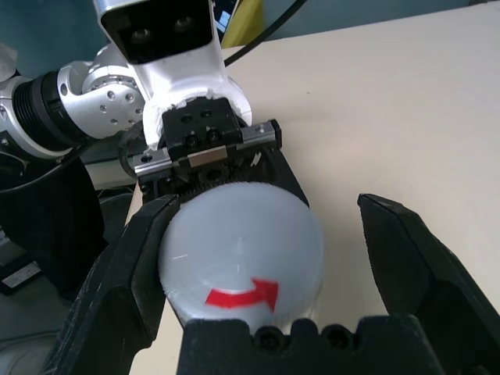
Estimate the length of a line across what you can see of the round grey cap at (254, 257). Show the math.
True size: about 5.0 cm
Endpoints: (158, 257), (324, 257)
Size in pixels = 324 - 158 = 166 px
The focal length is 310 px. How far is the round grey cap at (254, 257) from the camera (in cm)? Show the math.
Distance = focal length * true size / size in pixels = 310 * 5.0 / 166 = 9.3 cm
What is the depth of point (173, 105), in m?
0.17
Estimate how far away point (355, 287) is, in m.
0.23
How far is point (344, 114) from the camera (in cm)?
39.4
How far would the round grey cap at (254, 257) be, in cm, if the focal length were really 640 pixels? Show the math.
Distance = focal length * true size / size in pixels = 640 * 5.0 / 166 = 19.3 cm
